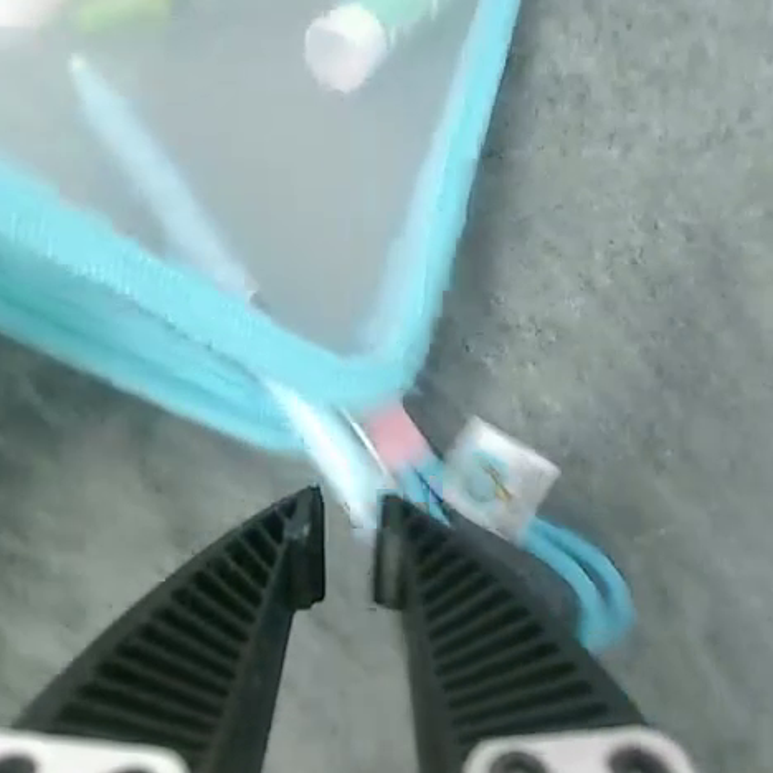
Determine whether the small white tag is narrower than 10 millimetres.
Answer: no
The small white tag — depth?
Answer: 233 millimetres from the camera.
